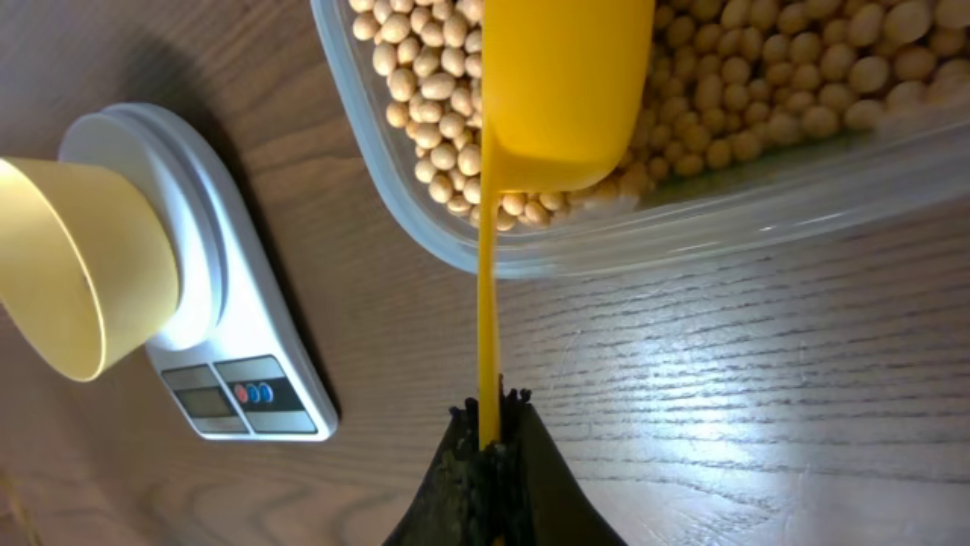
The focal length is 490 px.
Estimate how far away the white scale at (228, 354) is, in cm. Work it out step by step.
Actual size ≈ 21.5 cm
Edges: (117, 104), (269, 440)
Apparent size = √((269 − 117)² + (440 − 104)²) = 369 px
Depth = focal length × actual size ÷ apparent size = 490 × 21.5 ÷ 369 = 28.6 cm
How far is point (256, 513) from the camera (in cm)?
38.9
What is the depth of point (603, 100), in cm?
10.2
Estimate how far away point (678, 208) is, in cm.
10.7
